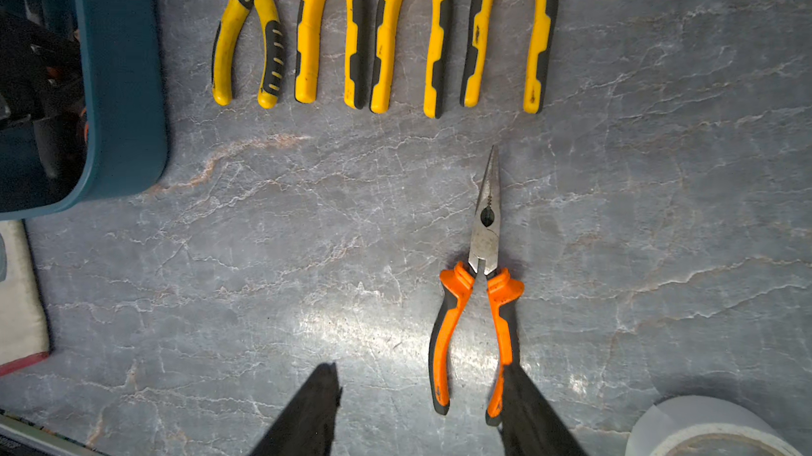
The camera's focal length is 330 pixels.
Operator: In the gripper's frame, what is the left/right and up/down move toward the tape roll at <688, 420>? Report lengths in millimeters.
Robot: 150 mm to the right; 97 mm down
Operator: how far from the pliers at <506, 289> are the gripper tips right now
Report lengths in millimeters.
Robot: 123 mm
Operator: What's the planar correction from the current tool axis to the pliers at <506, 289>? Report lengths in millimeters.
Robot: 55 mm to the right; 51 mm down
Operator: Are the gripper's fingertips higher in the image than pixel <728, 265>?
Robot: no
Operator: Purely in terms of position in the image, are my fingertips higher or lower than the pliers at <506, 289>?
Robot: lower
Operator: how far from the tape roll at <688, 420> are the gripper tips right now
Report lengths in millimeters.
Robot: 186 mm
